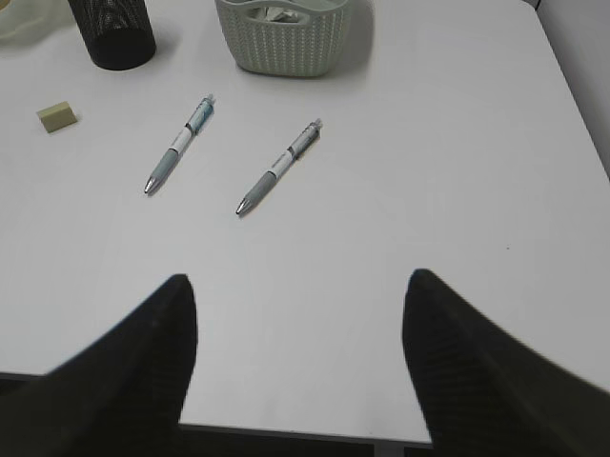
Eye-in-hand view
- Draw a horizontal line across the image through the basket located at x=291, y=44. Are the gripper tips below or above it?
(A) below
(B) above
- A
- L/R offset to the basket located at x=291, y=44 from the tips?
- 0.4cm left.
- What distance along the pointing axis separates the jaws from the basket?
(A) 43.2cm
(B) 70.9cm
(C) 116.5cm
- A
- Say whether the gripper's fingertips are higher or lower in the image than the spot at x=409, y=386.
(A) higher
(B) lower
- A
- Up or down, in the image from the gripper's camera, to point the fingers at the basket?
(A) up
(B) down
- A
